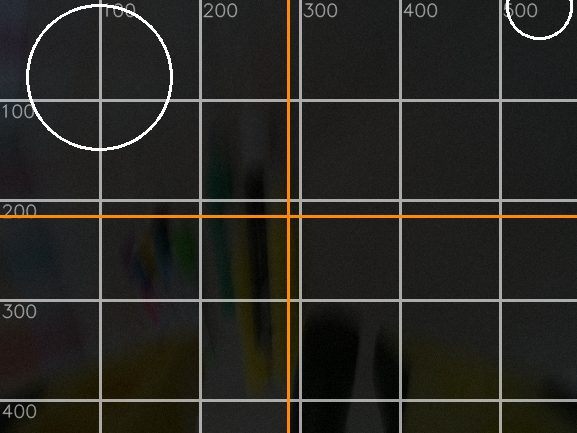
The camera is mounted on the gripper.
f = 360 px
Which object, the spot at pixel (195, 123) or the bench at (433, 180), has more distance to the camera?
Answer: spot at pixel (195, 123)
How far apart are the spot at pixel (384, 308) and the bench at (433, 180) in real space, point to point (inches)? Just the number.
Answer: 2.5
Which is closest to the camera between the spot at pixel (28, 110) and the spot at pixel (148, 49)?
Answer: spot at pixel (148, 49)
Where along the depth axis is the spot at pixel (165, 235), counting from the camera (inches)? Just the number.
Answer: 11.7
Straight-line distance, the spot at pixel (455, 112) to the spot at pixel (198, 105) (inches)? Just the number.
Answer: 6.4
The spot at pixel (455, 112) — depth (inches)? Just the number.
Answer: 4.8
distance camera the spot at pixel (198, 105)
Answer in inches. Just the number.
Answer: 9.1
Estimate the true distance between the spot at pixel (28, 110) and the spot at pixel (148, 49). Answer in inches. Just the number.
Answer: 18.7
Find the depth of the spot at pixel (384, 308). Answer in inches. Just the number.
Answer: 6.4
